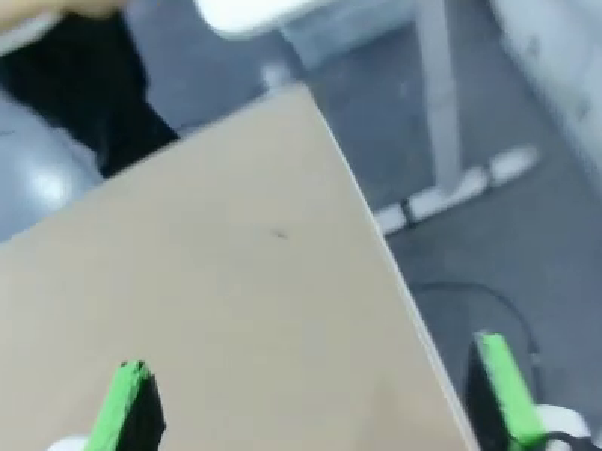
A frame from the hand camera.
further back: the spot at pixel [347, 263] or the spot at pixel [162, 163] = The spot at pixel [162, 163]
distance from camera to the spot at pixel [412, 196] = 136.7 centimetres
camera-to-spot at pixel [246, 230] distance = 45.7 centimetres
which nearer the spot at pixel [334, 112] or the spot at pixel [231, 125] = The spot at pixel [231, 125]
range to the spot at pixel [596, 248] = 117.1 centimetres
